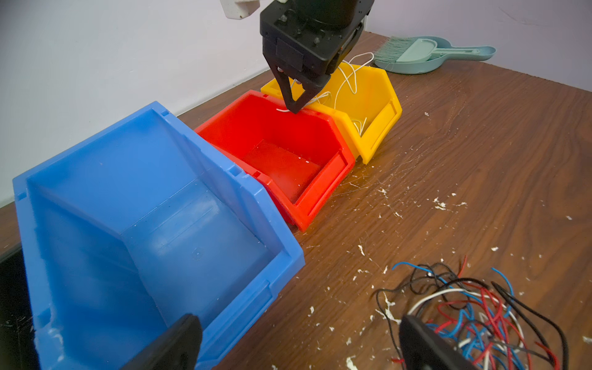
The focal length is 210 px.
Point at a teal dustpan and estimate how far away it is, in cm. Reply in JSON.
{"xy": [426, 54], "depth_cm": 43.1}
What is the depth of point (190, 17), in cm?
40.6
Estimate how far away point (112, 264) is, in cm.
21.7
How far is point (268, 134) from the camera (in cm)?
35.3
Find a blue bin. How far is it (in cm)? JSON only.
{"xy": [155, 234], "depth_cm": 28.0}
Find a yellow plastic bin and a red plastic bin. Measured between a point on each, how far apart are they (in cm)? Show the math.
Yellow plastic bin: at (375, 105), depth ≈ 33.2 cm
Red plastic bin: at (290, 149), depth ≈ 34.1 cm
Offset across the image ≈ 15.0 cm
Depth offset = 34.1 - 33.2 = 0.9 cm
Distance = √(offset across the image² + depth offset²) = √(15.0² + 0.9²) = 15.0 cm
